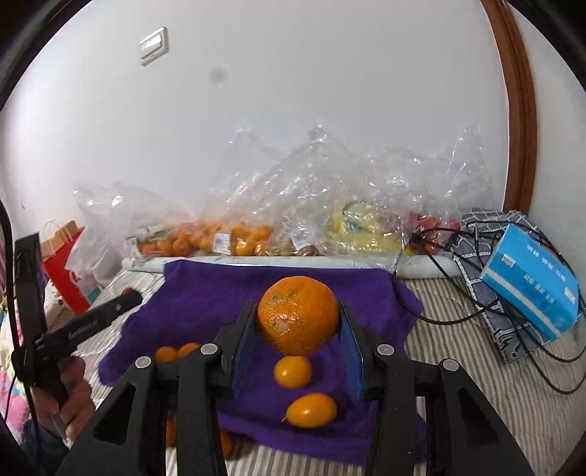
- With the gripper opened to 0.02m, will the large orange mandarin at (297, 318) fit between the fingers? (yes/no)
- no
